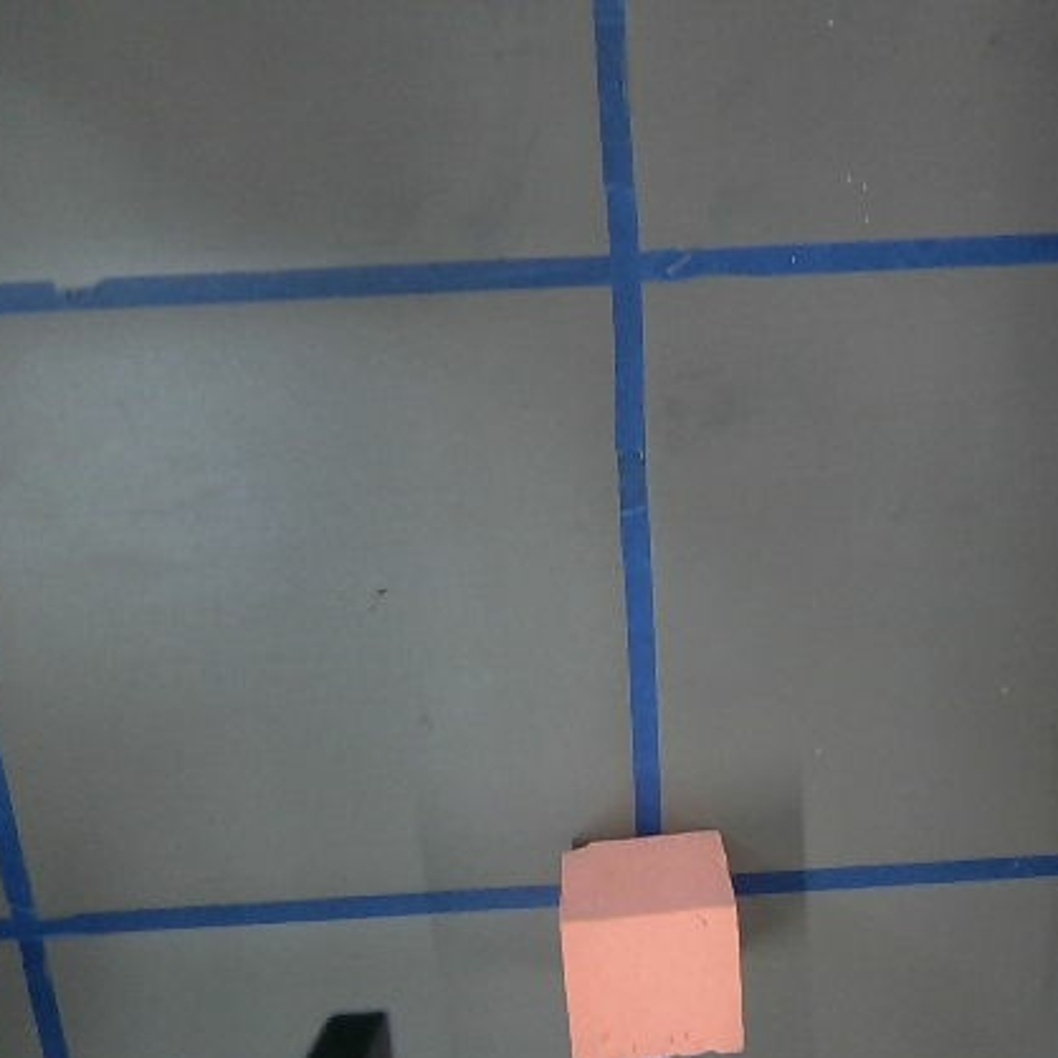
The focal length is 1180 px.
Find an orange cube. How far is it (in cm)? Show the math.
Position in the image: (646, 904)
Edge pixels: (641, 839), (661, 1056)
Apparent span = √((661 - 641)² + (1056 - 839)²) = 218 px
Real span ≈ 7.7 cm
Distance from the camera = focal length · real span / apparent span = 1180 · 7.7 / 218 = 41.7 cm
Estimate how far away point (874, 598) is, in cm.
43.4
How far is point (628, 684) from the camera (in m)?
0.44
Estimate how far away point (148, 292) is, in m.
0.39
